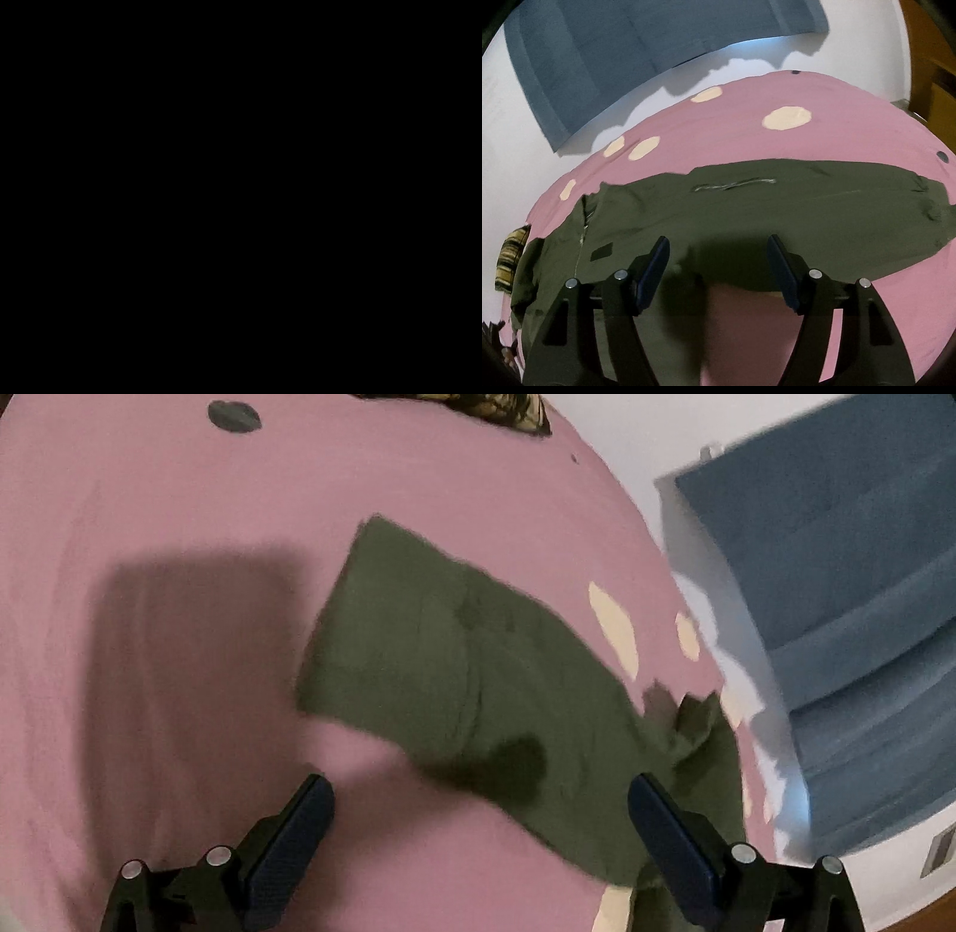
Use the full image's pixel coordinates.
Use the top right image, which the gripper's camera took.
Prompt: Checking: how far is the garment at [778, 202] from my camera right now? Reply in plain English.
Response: 19.1 centimeters, roughly.

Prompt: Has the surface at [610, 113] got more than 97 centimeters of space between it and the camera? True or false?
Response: false

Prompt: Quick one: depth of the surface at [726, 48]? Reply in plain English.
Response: 61.7 centimeters from the camera.

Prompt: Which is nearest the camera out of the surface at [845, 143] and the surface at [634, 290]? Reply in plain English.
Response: The surface at [634, 290] is nearer the lens.

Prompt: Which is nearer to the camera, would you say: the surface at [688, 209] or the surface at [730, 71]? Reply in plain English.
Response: the surface at [688, 209]

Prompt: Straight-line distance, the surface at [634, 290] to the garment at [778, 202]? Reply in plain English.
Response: Estimated: 16.4 centimeters.

